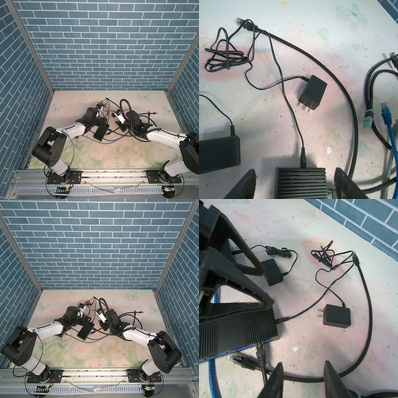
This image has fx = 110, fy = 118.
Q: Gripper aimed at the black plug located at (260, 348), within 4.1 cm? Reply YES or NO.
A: NO
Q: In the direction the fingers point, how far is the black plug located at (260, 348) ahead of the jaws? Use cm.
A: Around 7.2 cm
